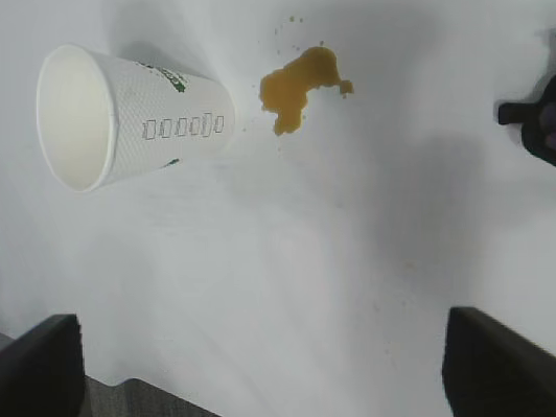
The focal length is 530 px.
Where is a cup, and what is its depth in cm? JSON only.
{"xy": [118, 119], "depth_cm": 29.6}
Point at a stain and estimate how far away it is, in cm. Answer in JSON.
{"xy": [283, 88], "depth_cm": 35.8}
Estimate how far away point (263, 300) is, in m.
0.393
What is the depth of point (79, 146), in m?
0.338
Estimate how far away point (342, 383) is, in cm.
35.7
